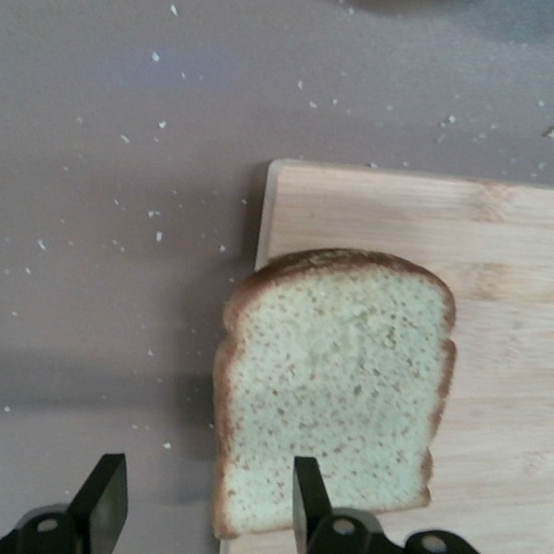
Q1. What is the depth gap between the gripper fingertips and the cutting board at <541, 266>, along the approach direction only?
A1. I'd say 7.5 centimeters.

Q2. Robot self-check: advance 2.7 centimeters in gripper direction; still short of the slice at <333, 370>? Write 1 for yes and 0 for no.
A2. 1

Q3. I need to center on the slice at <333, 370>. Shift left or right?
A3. Right, as far as I can tell.

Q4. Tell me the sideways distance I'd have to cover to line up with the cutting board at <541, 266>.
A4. Maybe 15.3 centimeters to the right.

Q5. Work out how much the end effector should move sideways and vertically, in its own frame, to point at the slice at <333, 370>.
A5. Go 5.0 centimeters to the right and 2.5 centimeters up.

